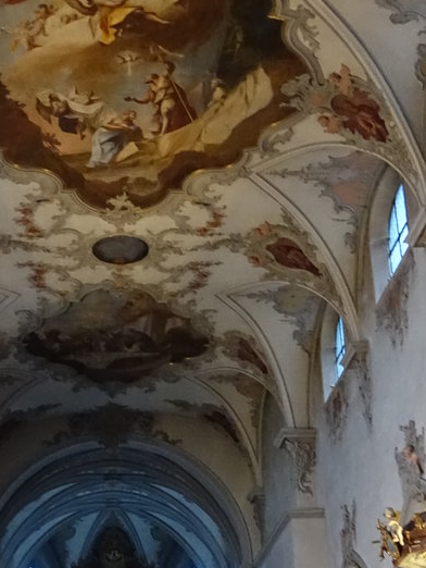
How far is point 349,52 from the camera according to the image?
45.4 feet

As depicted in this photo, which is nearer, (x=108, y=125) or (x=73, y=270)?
(x=108, y=125)

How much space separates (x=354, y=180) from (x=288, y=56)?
287cm

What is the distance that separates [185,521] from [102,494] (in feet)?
9.45

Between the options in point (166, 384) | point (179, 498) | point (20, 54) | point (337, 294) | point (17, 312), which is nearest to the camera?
point (20, 54)

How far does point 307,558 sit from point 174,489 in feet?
32.2

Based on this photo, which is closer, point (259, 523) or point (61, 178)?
point (61, 178)

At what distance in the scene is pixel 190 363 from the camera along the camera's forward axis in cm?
2297

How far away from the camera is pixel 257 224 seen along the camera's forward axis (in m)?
17.8

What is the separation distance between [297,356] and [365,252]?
14.5 feet

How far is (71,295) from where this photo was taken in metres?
20.1

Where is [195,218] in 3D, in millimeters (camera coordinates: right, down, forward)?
(-312, -1089, 17848)

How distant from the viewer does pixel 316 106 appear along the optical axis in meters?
14.8

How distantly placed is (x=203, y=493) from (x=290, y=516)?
7.31 meters

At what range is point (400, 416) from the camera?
579 inches

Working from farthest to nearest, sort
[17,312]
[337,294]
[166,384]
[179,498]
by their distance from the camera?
[179,498] > [166,384] > [17,312] > [337,294]

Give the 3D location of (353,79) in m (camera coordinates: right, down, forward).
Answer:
(1.80, -2.62, 14.15)

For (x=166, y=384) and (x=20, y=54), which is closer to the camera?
(x=20, y=54)

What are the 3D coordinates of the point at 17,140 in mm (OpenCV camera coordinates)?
(-2910, -2125, 15732)

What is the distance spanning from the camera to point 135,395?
2508 centimetres

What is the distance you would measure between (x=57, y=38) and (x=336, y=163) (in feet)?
15.4

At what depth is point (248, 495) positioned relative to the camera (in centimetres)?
2571

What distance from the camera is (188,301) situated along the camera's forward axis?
20.4 meters
